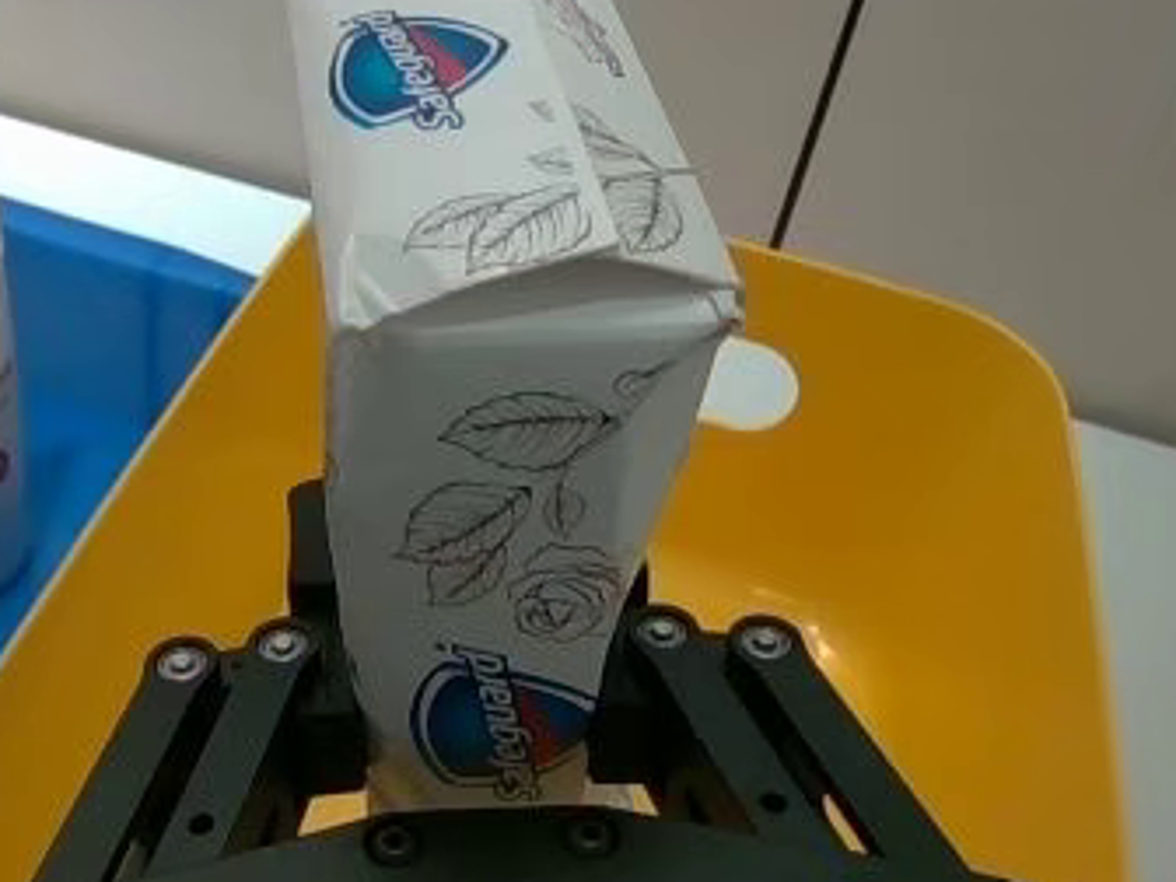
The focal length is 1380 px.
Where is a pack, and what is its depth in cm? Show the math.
Pixel: (498, 376)
Opposite edges: (332, 366), (726, 332)
Size in pixels = √((726 − 332)² + (366 − 332)²) = 395 px
Physical size ≈ 3.2 cm
Distance = focal length × physical size ÷ size in pixels = 1380 × 3.2 ÷ 395 = 11.2 cm
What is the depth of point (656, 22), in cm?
50.6
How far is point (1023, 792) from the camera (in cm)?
27.8
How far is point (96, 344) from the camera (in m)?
0.443
